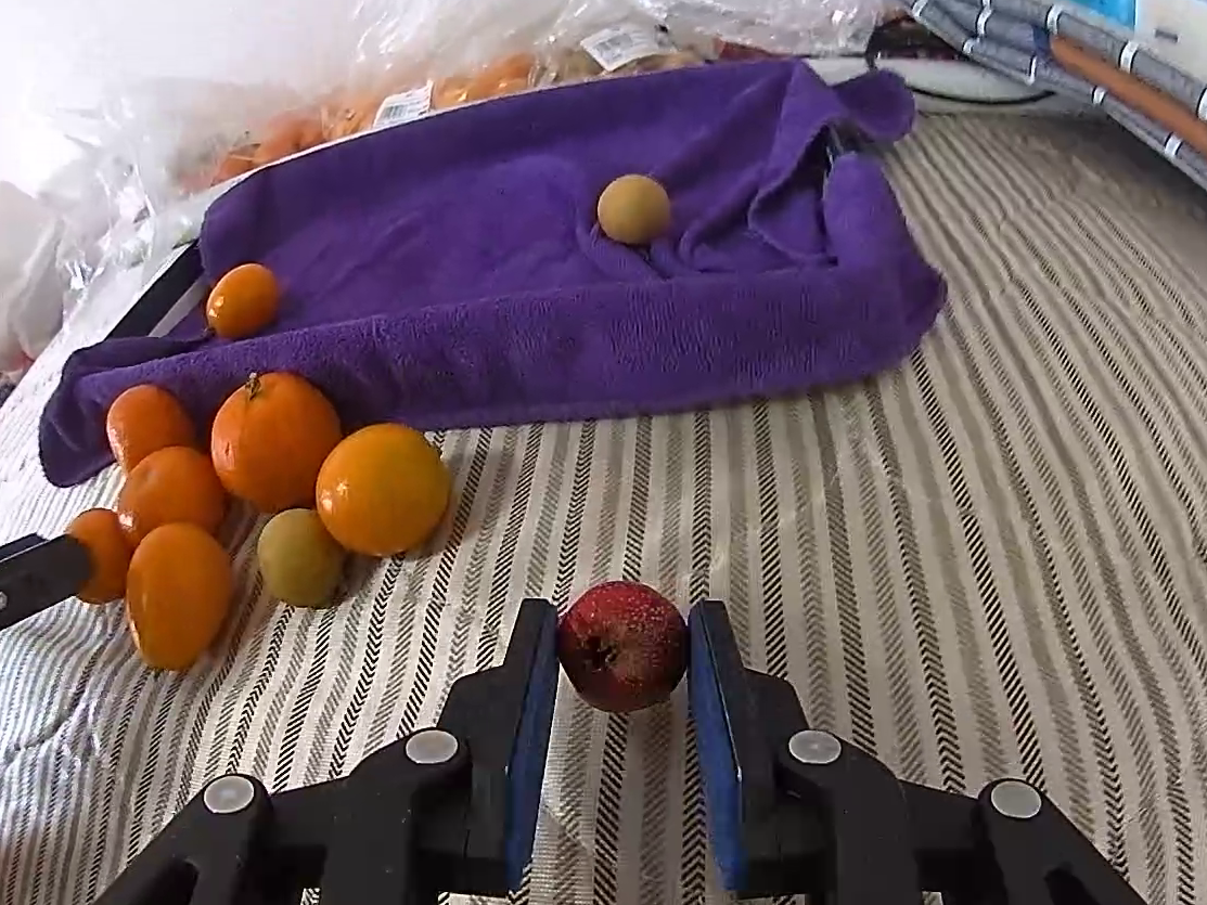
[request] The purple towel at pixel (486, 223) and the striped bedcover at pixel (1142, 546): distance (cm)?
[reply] 27.2
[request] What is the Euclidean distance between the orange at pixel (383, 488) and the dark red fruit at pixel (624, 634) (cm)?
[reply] 7.5
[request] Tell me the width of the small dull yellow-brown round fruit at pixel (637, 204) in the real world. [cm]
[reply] 2.6
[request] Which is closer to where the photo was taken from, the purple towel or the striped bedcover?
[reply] striped bedcover
